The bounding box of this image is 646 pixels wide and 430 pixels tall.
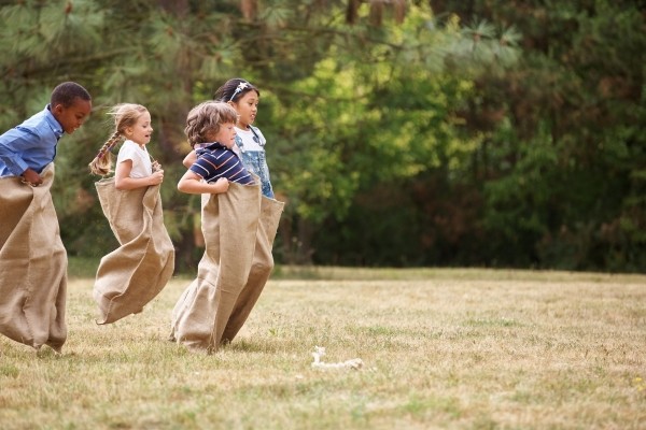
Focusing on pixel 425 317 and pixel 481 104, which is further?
pixel 481 104

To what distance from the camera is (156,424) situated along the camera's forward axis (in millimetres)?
10391

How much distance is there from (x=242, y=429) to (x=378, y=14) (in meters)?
21.3

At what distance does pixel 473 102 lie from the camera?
54.0m

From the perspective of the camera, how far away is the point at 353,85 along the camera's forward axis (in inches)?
2100

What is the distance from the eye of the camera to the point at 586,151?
46875mm

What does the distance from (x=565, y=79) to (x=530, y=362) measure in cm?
3078

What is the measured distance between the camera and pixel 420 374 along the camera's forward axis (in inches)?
501

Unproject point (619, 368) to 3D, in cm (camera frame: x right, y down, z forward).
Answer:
(177, 92, 1377)

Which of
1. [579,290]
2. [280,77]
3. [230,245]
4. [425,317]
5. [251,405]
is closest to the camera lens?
[251,405]

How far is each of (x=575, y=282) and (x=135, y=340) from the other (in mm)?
16122

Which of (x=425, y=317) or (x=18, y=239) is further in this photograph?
(x=425, y=317)

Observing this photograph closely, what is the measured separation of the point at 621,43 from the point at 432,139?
10744 mm

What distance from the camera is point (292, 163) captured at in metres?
37.4

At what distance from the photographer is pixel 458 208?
179ft

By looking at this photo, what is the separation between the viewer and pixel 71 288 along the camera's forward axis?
87.3 feet

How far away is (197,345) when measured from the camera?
14.6 meters

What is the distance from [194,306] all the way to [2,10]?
53.1ft

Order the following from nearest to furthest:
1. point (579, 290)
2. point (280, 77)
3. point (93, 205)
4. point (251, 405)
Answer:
point (251, 405) < point (579, 290) < point (93, 205) < point (280, 77)

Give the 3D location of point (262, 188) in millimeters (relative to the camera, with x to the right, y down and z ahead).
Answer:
(-411, -178, 15602)

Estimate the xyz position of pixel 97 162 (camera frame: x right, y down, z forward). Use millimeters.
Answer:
(-1493, -346, 15281)

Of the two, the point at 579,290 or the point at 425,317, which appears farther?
the point at 579,290

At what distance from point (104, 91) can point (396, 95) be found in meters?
22.8
